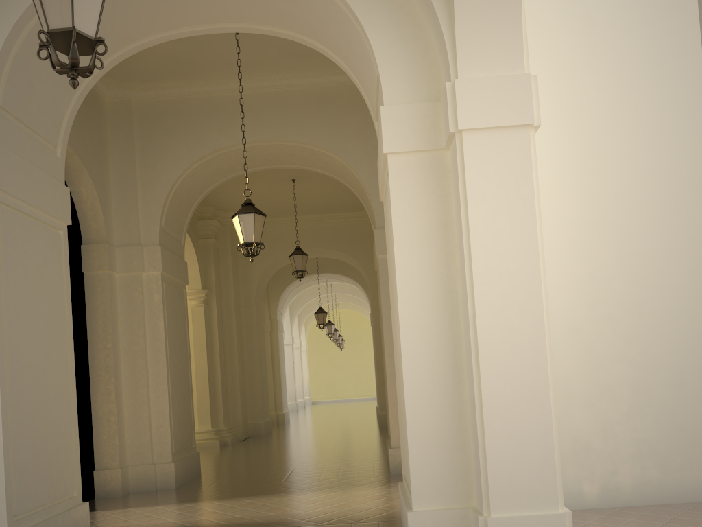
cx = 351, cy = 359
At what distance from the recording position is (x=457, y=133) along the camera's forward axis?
4963mm

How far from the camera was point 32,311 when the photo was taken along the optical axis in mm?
5990

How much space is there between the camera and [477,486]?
5.08 metres

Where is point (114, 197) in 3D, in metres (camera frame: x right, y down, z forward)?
(-3.90, -2.65, 9.88)

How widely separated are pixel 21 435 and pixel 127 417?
416cm

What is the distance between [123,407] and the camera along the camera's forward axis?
384 inches

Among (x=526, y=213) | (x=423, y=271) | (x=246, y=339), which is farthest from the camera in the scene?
(x=246, y=339)

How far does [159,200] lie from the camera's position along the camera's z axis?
9.96 meters

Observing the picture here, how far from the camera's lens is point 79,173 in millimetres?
9065

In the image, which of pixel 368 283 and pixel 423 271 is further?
pixel 368 283

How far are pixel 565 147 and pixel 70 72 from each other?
5273 millimetres

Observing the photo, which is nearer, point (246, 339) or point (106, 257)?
point (106, 257)

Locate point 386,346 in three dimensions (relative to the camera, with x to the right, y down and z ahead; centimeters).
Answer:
(59, -20, 979)

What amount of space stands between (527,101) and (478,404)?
250 cm

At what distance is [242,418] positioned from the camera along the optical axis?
17.5 metres

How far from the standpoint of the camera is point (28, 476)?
5.72 metres

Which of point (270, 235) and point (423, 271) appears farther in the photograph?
point (270, 235)

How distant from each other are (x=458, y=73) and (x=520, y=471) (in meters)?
3.28

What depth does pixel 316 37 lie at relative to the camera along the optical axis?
652 centimetres

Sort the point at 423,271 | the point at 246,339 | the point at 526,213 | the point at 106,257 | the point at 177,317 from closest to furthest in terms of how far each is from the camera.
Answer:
the point at 526,213, the point at 423,271, the point at 106,257, the point at 177,317, the point at 246,339

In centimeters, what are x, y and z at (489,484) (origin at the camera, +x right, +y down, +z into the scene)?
(111, 101, 484)

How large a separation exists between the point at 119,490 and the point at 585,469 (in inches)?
270

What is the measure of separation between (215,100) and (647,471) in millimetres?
8501
